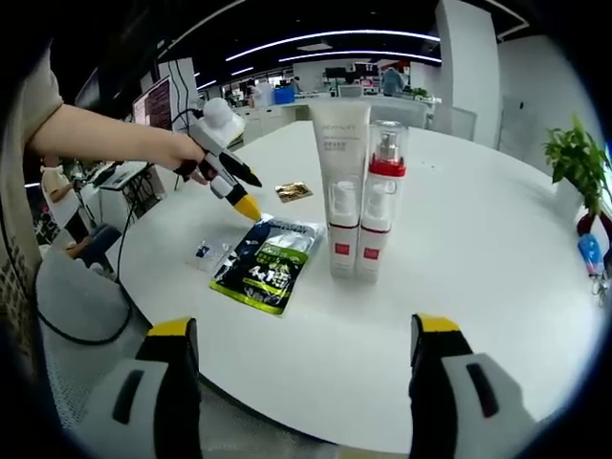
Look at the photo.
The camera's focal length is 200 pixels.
[request] What's the depth to pixel (282, 260)? (Unit: cm) No need to be exact.
[reply] I'd estimate 26 cm.
[request] which is nearer, pixel (274, 122) or pixel (233, 229)
[reply] The nearer one is pixel (233, 229).
[request] If you measured straight from pixel (282, 260) to pixel (352, 90) with a ruler, what would you get? (Unit: cm) No need to be exact.
[reply] 331 cm
[request] From this vantage point, how far off is pixel (249, 133)? (Unit: cm) No need to be exact.
[reply] It's 272 cm away.
